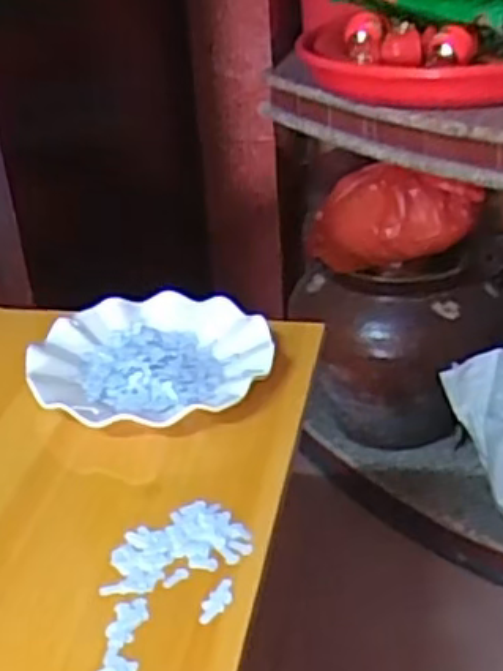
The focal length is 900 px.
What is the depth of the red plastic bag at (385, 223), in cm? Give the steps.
Edge pixels: (312, 220), (478, 219)
Actual size ≈ 21.6 cm
Apparent size = √((478 − 312)² + (220 − 219)²) = 166 px
Depth = focal length × actual size / apparent size = 900 × 21.6 / 166 = 117.1 cm
